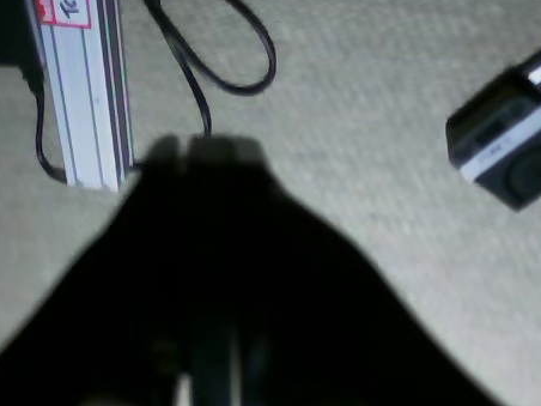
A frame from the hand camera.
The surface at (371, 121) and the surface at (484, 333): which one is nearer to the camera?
the surface at (371, 121)
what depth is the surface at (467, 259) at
791 mm
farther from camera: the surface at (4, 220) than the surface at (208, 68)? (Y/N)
Y
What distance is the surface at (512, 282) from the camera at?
802 mm
